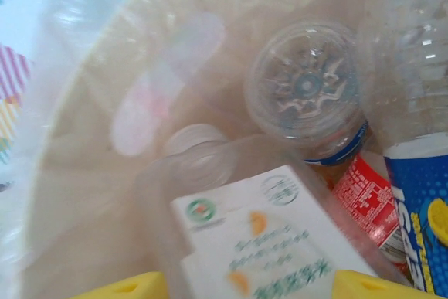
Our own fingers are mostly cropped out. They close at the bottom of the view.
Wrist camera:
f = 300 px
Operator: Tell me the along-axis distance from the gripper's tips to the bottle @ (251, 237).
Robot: 3 cm
